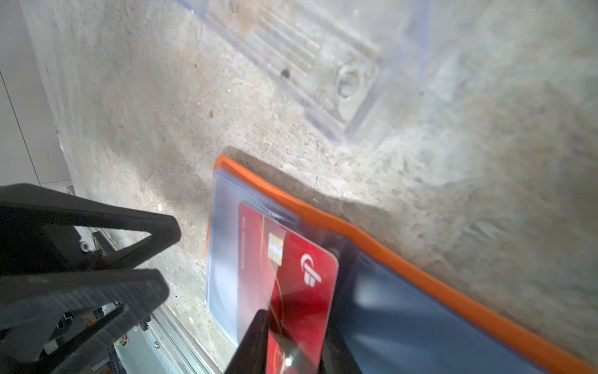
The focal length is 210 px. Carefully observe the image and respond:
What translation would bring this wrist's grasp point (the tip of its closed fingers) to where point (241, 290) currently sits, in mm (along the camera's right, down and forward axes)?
(-27, -1, 31)

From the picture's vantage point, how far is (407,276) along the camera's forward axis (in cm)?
7.1

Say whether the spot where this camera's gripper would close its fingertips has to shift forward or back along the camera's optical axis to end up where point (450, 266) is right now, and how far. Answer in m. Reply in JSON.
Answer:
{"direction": "back", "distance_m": 0.029}

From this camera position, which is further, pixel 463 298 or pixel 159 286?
pixel 159 286

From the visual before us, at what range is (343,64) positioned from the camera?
0.225ft

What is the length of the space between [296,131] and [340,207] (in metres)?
0.03

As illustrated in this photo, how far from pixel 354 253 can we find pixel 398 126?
0.146 ft

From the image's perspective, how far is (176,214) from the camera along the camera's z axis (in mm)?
174

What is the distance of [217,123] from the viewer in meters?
0.11

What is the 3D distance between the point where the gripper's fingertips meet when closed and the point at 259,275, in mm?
25

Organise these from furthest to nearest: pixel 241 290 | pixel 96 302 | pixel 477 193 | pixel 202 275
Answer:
1. pixel 202 275
2. pixel 241 290
3. pixel 96 302
4. pixel 477 193

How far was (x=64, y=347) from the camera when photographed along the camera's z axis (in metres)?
0.08

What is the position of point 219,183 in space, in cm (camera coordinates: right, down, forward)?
(-4.0, -0.9, 12.1)

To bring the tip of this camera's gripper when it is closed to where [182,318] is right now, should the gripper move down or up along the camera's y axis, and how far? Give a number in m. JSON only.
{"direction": "down", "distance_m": 0.068}

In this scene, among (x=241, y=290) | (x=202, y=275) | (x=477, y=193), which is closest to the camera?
(x=477, y=193)

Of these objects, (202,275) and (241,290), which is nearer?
(241,290)

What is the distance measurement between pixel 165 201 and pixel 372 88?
0.18 metres

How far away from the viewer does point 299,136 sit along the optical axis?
8.6 cm

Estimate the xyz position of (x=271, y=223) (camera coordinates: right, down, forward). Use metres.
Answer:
(-0.008, 0.010, 0.099)

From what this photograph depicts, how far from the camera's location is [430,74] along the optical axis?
5.6 centimetres

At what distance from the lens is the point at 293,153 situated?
0.293 feet

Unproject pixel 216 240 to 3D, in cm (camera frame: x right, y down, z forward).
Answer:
(-4.6, 2.3, 13.5)

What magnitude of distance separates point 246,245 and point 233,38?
9.3cm

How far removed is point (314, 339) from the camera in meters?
0.08

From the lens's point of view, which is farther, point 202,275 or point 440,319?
point 202,275

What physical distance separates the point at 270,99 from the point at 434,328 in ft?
0.32

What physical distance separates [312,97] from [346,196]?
37 millimetres
